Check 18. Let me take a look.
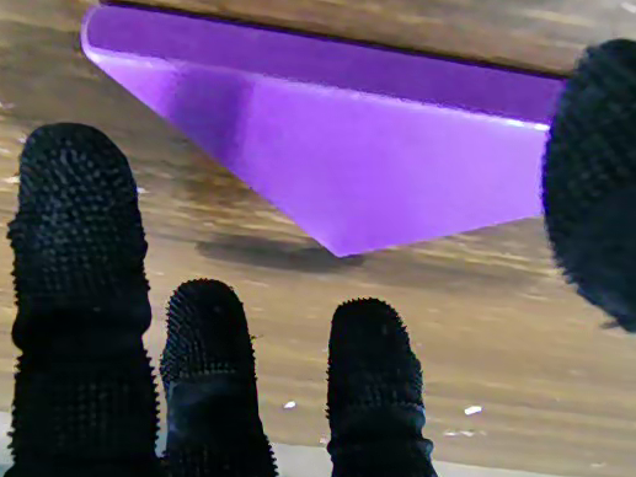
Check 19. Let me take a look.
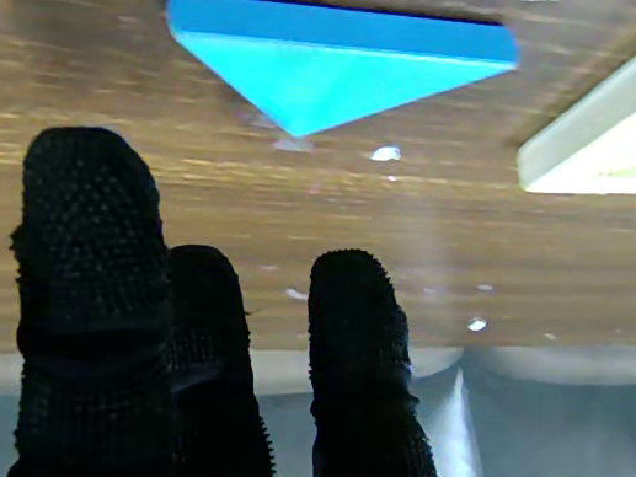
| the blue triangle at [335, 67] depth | 12.6 centimetres |
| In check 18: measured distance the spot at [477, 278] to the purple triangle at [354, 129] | 7.8 centimetres |
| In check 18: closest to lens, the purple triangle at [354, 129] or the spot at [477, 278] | the purple triangle at [354, 129] |
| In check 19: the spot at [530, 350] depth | 55.1 centimetres |
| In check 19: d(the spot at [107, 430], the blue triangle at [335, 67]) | 8.0 centimetres |
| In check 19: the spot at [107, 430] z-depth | 7.2 centimetres |
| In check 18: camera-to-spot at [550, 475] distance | 39.9 centimetres |
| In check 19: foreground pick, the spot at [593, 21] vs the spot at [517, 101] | the spot at [593, 21] |
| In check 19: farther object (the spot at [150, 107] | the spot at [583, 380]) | the spot at [583, 380] |
